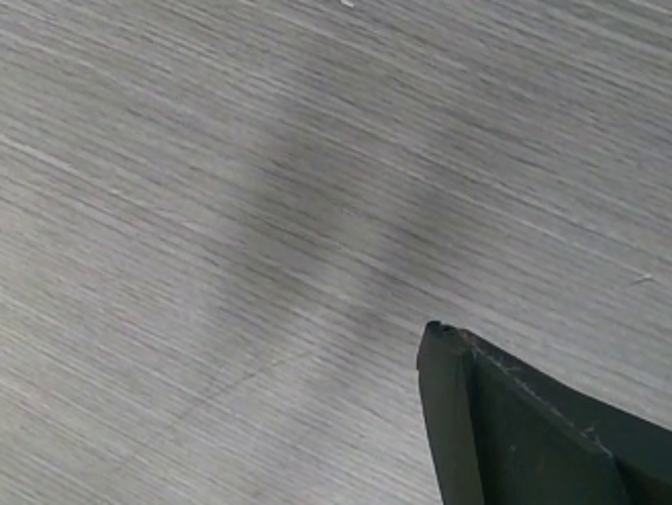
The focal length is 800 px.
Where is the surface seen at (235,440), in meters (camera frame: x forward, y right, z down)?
(0.276, -0.035, 0.065)

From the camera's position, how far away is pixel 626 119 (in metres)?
0.256

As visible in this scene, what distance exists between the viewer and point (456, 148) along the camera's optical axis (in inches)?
10.26

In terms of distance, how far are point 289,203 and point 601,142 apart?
0.321 feet

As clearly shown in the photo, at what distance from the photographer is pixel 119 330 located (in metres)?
0.277

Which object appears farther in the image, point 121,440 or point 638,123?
point 121,440

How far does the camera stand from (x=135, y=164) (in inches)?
10.67

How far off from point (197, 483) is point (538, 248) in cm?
14.0

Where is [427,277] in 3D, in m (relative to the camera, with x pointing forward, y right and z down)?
(0.265, 0.029, 0.008)

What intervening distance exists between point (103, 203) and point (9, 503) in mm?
120

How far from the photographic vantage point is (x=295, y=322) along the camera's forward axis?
271mm

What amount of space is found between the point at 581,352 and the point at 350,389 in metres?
0.073

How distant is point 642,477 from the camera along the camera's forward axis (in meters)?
0.084

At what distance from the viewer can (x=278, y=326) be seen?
0.271 metres

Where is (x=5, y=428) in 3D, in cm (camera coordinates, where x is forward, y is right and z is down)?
(28.4, -12.3, 6.6)

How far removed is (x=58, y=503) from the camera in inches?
11.22

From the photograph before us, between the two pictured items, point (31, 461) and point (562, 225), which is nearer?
point (562, 225)

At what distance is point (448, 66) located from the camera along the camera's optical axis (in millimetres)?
259

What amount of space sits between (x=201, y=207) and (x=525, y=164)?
10.5cm

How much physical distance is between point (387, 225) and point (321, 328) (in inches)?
1.58

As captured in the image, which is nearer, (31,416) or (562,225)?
(562,225)
